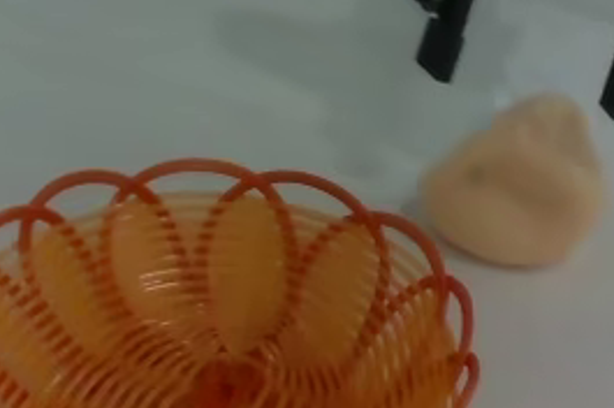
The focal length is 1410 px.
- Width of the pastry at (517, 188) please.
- 5.9 centimeters
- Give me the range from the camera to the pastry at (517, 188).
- 47.6 centimeters
